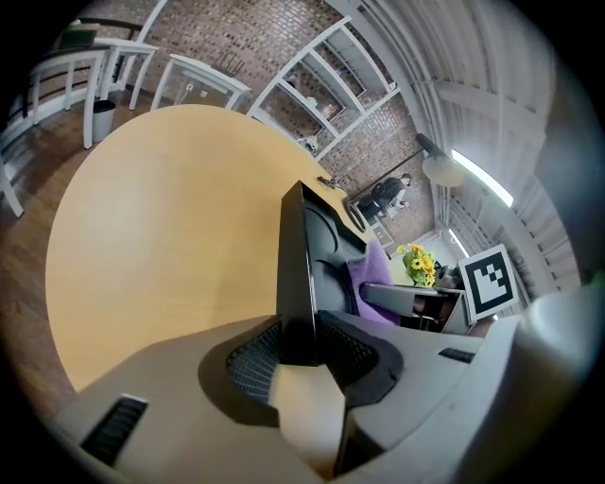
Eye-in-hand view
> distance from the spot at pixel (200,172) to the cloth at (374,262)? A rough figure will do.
266 millimetres.
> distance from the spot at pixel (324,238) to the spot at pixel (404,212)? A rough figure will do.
4435 millimetres.
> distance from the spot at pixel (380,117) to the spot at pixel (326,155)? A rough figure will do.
1123 millimetres.
